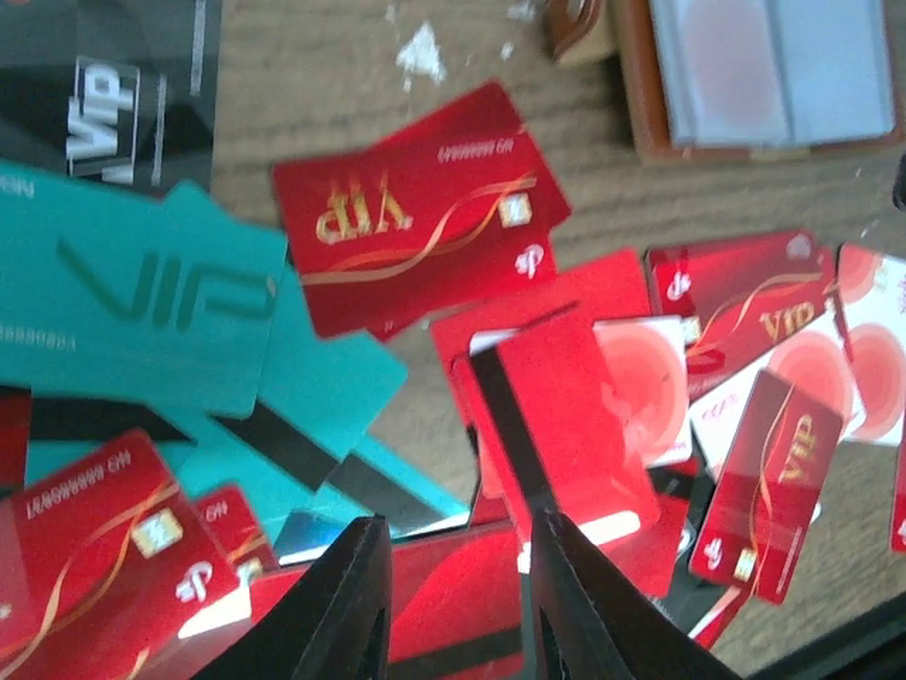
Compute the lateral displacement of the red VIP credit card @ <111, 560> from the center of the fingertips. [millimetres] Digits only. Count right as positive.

-94

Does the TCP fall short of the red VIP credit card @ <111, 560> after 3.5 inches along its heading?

no

